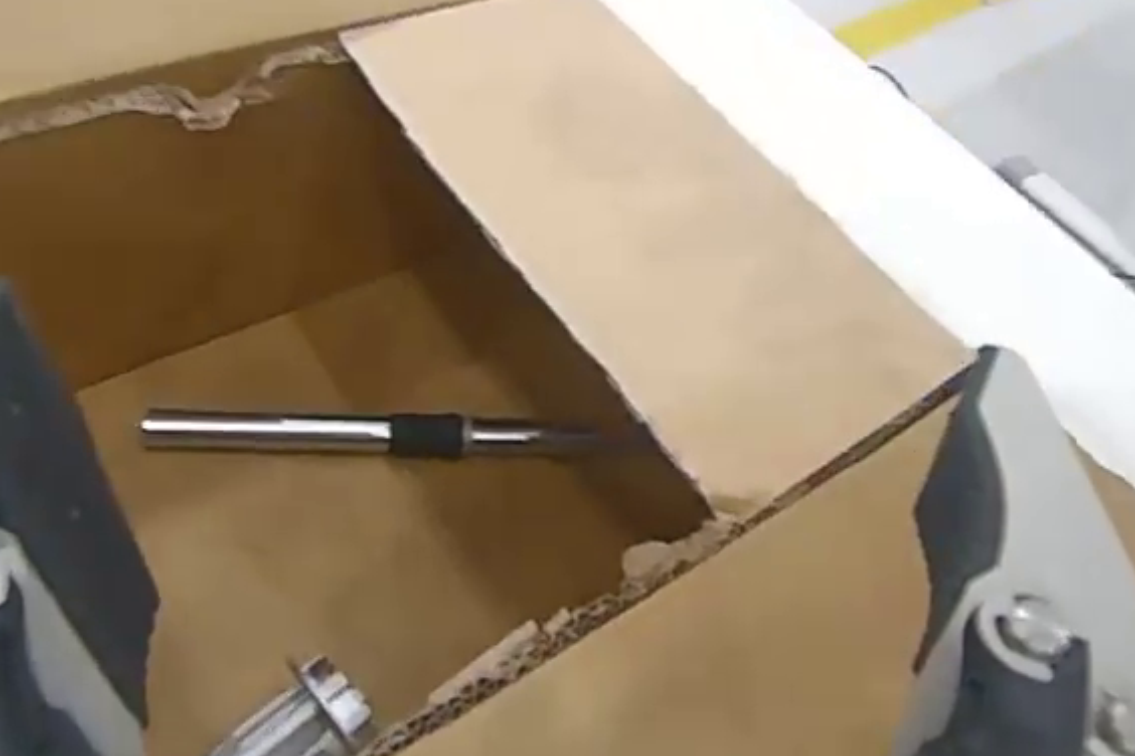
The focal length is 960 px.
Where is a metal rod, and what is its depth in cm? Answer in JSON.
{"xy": [339, 431], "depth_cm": 43.0}
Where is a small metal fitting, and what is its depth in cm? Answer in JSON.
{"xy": [278, 744], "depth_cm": 32.0}
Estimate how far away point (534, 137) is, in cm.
35.1
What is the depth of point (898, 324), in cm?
33.1
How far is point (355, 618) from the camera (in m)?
0.385
